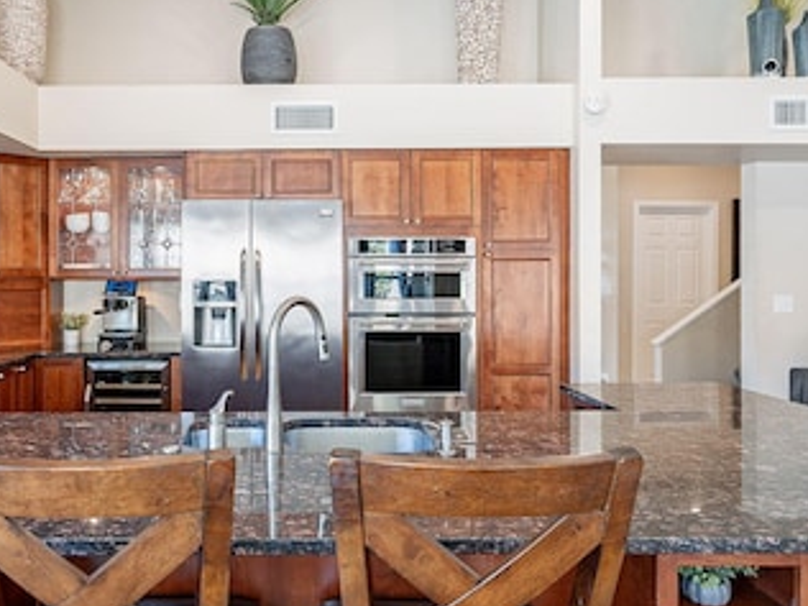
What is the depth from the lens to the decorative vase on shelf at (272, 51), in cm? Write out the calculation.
Opposite edges: (268, 25), (268, 85)
True span parallel to the image plane ~ 31.7 cm
Span in the image = 85 - 25 = 60 px
Focal length ~ 850 px
Distance from the camera = focal length * true span / span in the image = 850 * 31.7 / 60 = 449.1 cm
